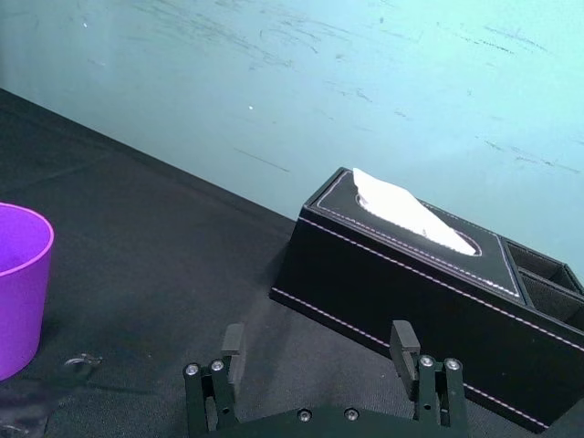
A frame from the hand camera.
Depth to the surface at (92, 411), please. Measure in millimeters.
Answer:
195 millimeters
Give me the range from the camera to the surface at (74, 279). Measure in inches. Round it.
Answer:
10 inches
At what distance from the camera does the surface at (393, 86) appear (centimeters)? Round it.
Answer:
58 centimeters
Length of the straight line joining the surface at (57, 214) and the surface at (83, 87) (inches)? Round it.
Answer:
25 inches
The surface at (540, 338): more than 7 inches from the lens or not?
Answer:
yes
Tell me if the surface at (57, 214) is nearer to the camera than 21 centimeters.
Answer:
no
